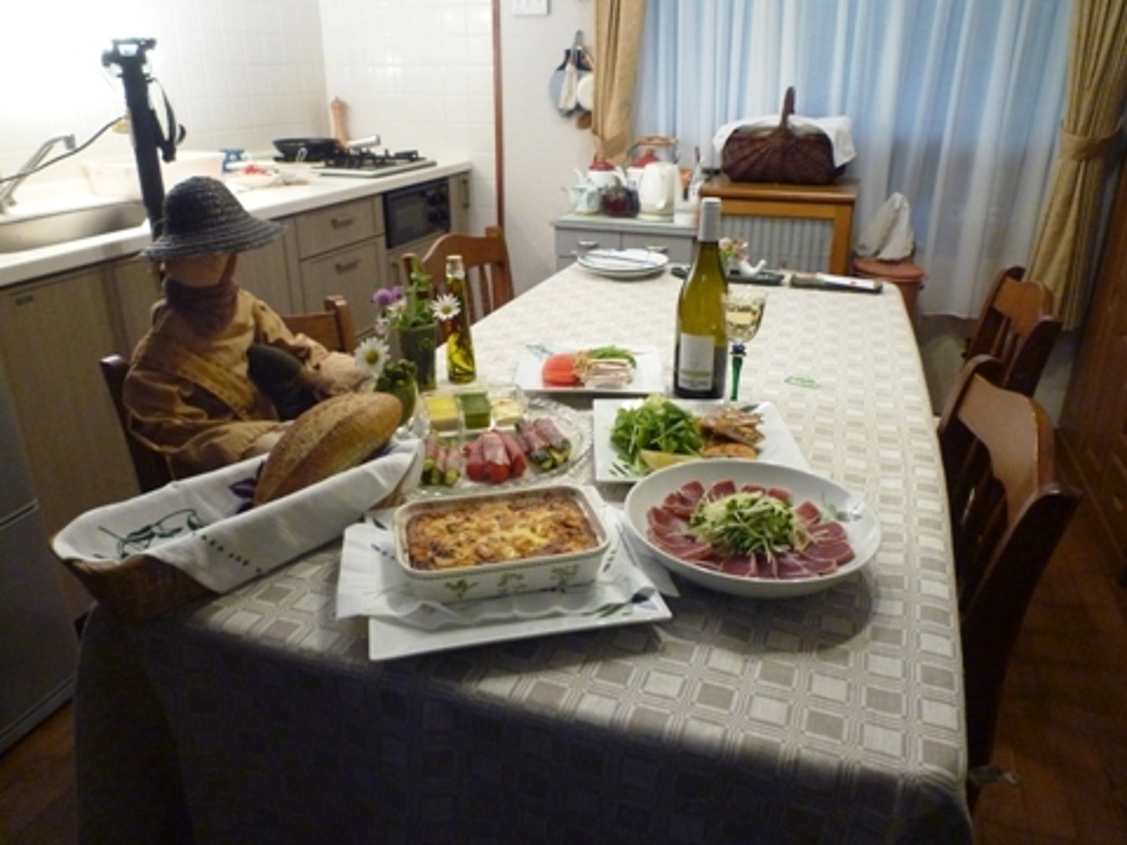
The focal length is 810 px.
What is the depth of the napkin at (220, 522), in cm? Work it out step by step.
Opposite edges: (55, 552), (419, 446)
Physical size ≈ 39.3 cm
Size in pixels = √((419 − 55)² + (552 − 446)²) = 379 px
Depth = focal length × physical size ÷ size in pixels = 810 × 39.3 ÷ 379 = 84.0 cm
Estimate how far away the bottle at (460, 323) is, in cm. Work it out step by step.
Opposite edges: (450, 255), (463, 384)
Physical size ≈ 21.0 cm
Size in pixels = √((463 − 450)² + (384 − 255)²) = 130 px
Depth = focal length × physical size ÷ size in pixels = 810 × 21.0 ÷ 130 = 130.8 cm
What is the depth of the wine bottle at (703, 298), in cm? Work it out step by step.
Opposite edges: (708, 198), (698, 399)
Physical size ≈ 31.3 cm
Size in pixels = √((708 − 698)² + (399 − 198)²) = 201 px
Depth = focal length × physical size ÷ size in pixels = 810 × 31.3 ÷ 201 = 126.1 cm
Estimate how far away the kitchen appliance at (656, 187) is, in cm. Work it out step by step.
Opposite edges: (658, 161), (658, 218)
Physical size ≈ 20.0 cm
Size in pixels = 218 − 161 = 57 px
Depth = focal length × physical size ÷ size in pixels = 810 × 20.0 ÷ 57 = 284.2 cm
